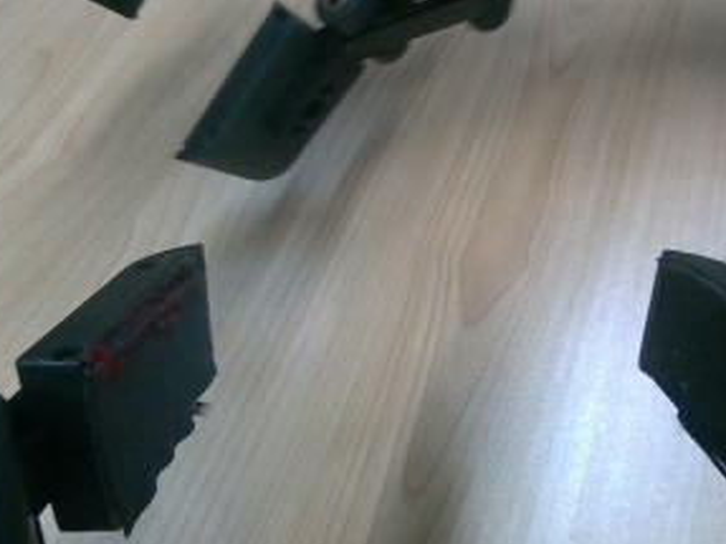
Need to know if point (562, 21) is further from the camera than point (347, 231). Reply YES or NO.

YES

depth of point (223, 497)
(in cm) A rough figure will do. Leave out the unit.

17

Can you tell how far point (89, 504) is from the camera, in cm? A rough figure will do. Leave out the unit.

7

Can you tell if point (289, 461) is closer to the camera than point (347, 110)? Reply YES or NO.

YES

